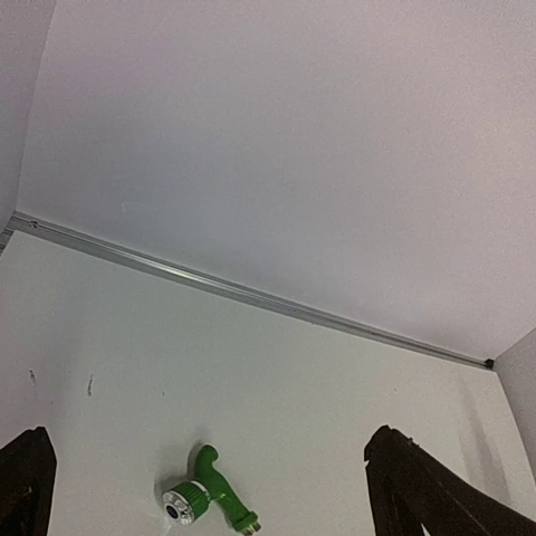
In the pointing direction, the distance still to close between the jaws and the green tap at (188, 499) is 0.118 m.
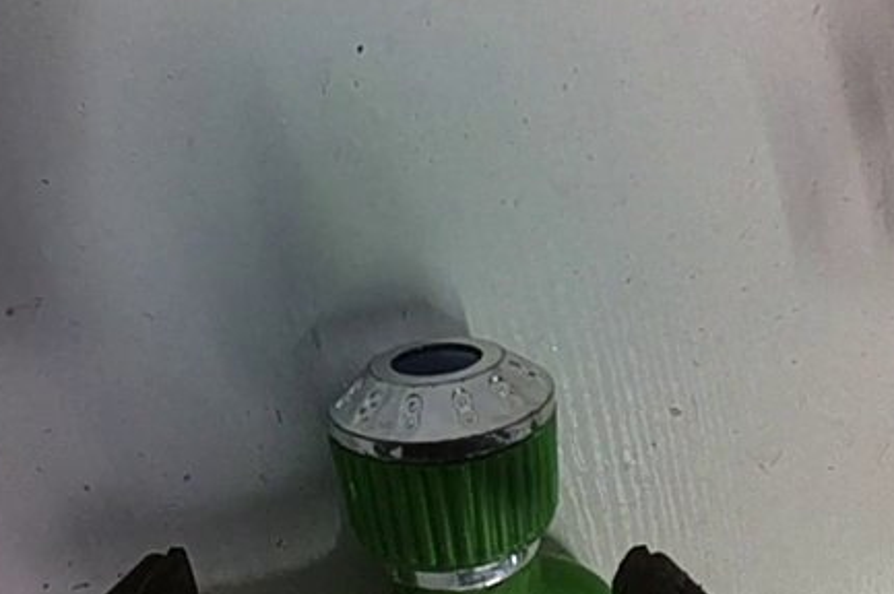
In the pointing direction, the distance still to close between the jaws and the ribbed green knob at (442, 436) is 0.021 m.
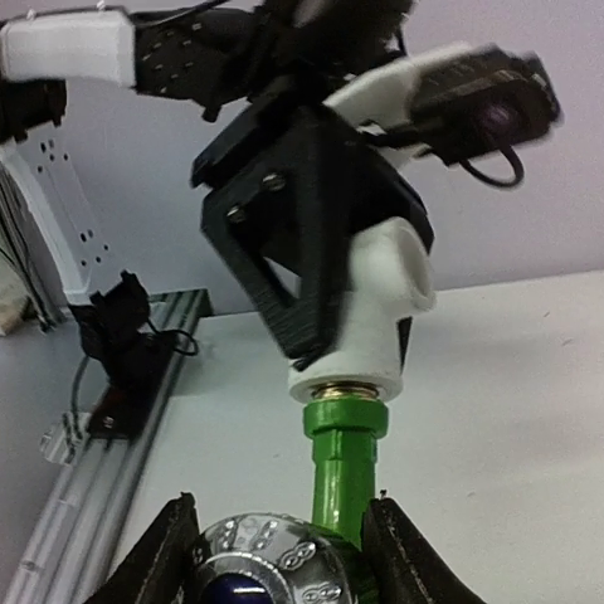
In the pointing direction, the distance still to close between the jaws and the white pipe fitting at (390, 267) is 0.066 m.
